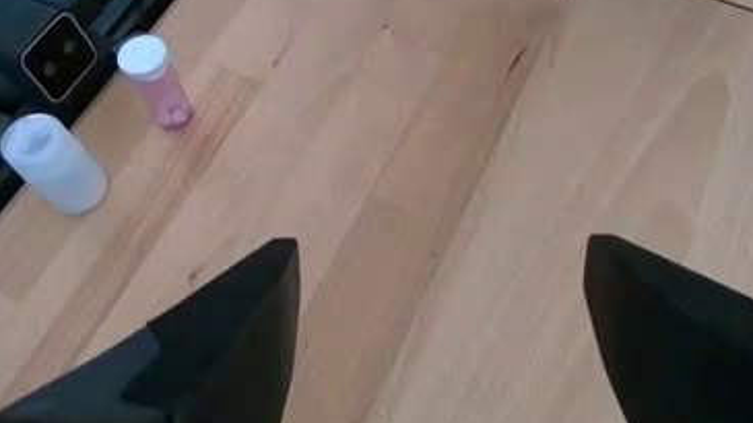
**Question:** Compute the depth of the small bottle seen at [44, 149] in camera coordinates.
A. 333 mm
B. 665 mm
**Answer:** A

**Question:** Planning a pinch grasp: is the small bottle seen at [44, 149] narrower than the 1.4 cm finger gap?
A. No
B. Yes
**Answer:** A

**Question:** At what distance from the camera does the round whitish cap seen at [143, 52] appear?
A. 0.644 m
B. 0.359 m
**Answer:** B

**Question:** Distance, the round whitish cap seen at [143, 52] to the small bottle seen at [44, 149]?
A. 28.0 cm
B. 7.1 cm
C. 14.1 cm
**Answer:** B

